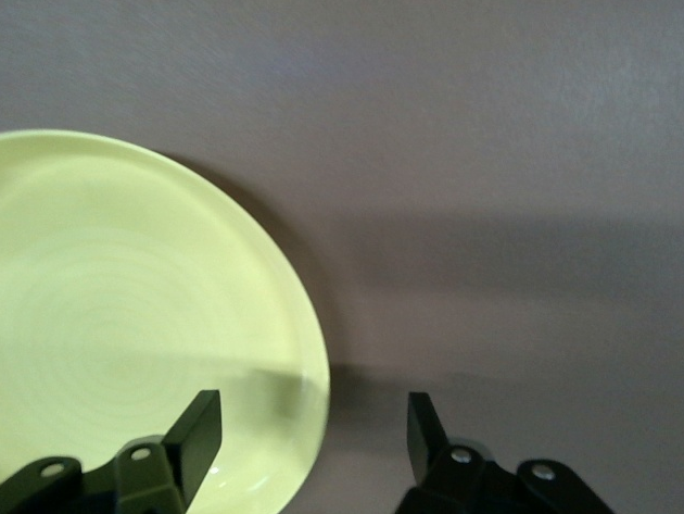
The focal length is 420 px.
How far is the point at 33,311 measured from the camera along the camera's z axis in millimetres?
175

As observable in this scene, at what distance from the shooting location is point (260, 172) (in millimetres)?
166

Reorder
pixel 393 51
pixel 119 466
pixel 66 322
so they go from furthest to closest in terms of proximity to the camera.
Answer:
pixel 66 322 → pixel 393 51 → pixel 119 466

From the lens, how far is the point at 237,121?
0.533 feet

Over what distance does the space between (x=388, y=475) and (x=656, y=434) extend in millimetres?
122

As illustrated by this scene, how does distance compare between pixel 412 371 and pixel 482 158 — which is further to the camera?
pixel 412 371

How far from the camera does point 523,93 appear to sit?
0.156m

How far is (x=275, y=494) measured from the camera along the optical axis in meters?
0.181

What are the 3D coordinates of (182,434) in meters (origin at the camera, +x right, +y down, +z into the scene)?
(-0.047, 0.052, 0.123)

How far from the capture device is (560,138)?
0.521 feet

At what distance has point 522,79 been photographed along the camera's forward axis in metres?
0.155

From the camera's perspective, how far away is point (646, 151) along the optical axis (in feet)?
0.520

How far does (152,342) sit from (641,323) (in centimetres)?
20.6

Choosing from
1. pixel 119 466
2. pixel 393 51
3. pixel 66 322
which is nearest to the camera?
pixel 119 466

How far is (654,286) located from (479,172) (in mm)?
88

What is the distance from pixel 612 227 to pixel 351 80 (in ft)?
0.388

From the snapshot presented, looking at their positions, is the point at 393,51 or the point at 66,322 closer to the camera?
the point at 393,51

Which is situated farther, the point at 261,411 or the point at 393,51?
the point at 261,411

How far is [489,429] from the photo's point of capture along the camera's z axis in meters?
0.188

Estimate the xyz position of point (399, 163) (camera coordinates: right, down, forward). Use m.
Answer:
(0.022, -0.036, 0.163)

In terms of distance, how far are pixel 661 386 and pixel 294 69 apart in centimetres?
20.3

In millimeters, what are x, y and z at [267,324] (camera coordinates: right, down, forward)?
(-30, 27, 171)

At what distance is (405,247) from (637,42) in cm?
11.2
